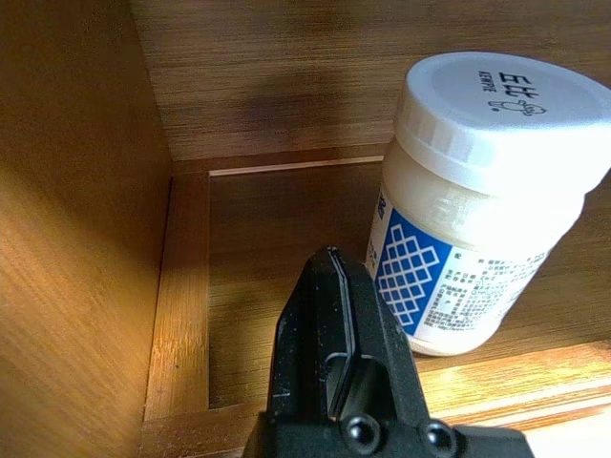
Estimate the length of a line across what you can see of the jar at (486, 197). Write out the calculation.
True size ~ 11.4 cm
Edges: (443, 355), (525, 59)
Size in the image = sqrt((525 - 443)**2 + (355 - 59)**2) = 307 px
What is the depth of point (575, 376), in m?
0.151
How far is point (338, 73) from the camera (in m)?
0.252
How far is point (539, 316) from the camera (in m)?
0.180
